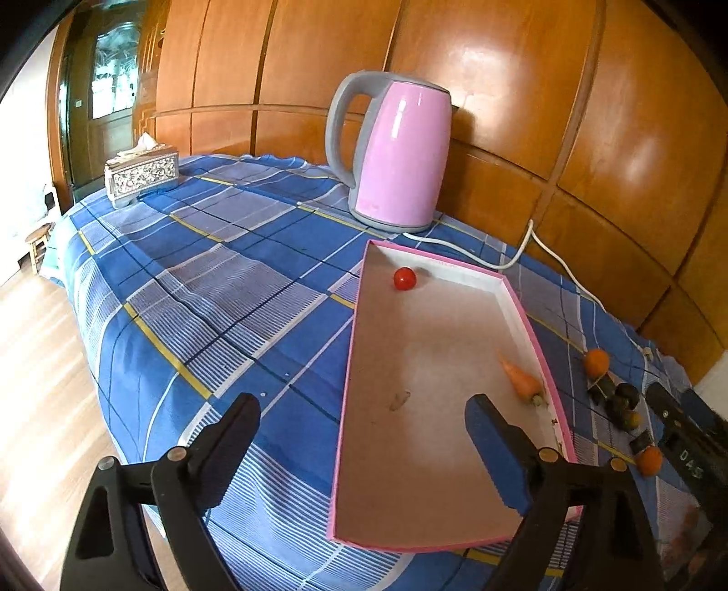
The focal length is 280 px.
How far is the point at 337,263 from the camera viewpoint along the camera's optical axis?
33.0cm

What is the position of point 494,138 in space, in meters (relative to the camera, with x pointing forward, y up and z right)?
(0.411, 0.340, 0.254)

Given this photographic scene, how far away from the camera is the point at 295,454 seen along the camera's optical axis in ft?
0.54

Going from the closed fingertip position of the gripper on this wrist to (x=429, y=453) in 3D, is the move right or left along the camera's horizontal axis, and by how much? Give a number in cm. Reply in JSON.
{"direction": "right", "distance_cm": 4.9}

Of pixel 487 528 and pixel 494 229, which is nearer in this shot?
pixel 487 528

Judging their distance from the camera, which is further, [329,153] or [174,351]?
[329,153]

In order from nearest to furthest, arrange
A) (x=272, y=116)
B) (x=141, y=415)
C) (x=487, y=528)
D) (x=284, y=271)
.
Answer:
(x=487, y=528) < (x=141, y=415) < (x=284, y=271) < (x=272, y=116)

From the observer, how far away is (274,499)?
0.470ft

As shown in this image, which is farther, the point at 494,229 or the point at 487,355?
the point at 494,229

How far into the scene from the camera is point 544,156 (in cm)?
37.9

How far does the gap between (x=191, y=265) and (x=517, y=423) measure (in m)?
0.38

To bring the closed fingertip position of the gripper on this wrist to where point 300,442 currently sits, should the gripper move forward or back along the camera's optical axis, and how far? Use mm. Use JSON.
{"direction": "forward", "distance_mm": 40}

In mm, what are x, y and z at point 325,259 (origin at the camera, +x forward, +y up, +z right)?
(334, 69, -44)

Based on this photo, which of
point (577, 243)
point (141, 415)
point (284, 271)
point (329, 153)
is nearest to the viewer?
point (141, 415)

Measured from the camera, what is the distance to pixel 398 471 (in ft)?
0.54

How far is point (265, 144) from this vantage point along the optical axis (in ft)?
2.16

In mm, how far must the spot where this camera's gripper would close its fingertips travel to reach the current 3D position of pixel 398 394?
89

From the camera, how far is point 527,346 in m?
0.26

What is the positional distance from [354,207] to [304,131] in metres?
0.37

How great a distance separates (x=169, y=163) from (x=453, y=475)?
2.266ft

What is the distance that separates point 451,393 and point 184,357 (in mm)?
224

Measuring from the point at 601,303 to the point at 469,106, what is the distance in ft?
1.64

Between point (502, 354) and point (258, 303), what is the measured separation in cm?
25.2

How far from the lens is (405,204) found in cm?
39.0

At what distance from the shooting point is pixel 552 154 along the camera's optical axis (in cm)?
36.9

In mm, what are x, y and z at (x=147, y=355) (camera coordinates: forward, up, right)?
(190, -34, -186)

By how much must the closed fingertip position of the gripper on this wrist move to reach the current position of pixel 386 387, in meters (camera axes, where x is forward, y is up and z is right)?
(0.083, -0.020, 0.020)
